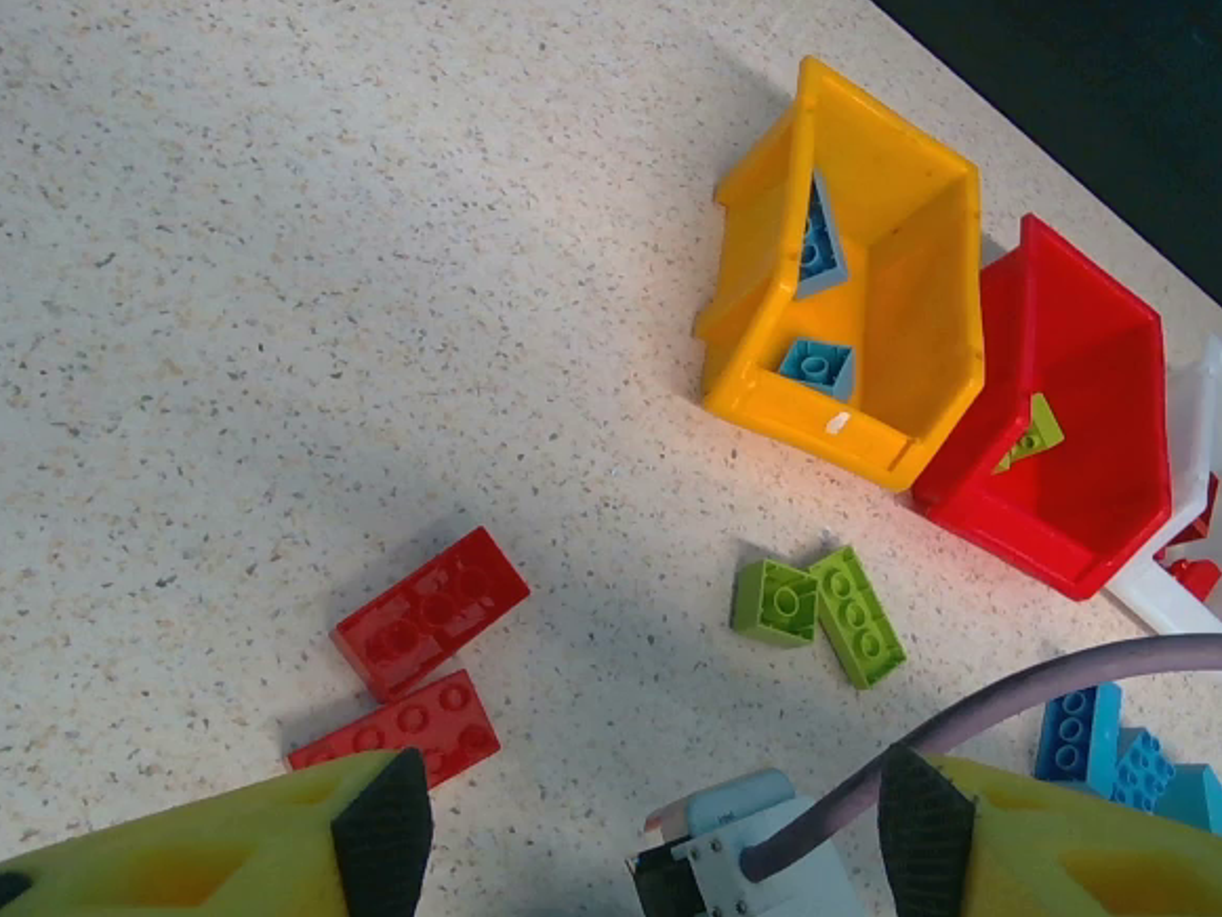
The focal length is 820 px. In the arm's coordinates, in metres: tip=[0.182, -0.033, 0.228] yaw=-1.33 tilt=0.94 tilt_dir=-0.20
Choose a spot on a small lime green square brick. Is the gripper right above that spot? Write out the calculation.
Small lime green square brick: pixel (775, 596)
Spot straight below the gripper: (331, 789)
Offset right in the picture ≈ 0.173 m
Offset up in the picture ≈ 0.082 m
Picture right, in the arm's axes = (cos(yaw), sin(yaw)) = (cos(-1.33), sin(-1.33)) = (0.238, -0.971)
Picture up, in the arm's axes = (-sin(yaw), cos(yaw)) = (0.971, 0.238)
Move = offset right · picture right + offset up · picture up = 0.173 · (0.238, -0.971) + 0.082 · (0.971, 0.238) = (0.121, -0.148) m
New position = tip + move = (0.182, -0.033) + (0.121, -0.148) = (0.303, -0.181) m
Length of the move = √(0.121² + (-0.148)²) = 0.191 m
Lined up (within 0.02 m)? 0.191 ≥ 0.02, so no
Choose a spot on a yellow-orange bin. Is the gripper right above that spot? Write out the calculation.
Yellow-orange bin: pixel (905, 308)
Spot straight below the gripper: (331, 789)
Offset right in the picture ≈ 0.258 m
Offset up in the picture ≈ 0.248 m
Picture right, in the arm's axes = (cos(yaw), sin(yaw)) = (cos(-1.33), sin(-1.33)) = (0.238, -0.971)
Picture up, in the arm's axes = (-sin(yaw), cos(yaw)) = (0.971, 0.238)
Move = offset right · picture right + offset up · picture up = 0.258 · (0.238, -0.971) + 0.248 · (0.971, 0.238) = (0.302, -0.191) m
New position = tip + move = (0.182, -0.033) + (0.302, -0.191) = (0.484, -0.224) m
Length of the move = √(0.302² + (-0.191)²) = 0.357 m
Lined up (within 0.02 m)? 0.357 ≥ 0.02, so no
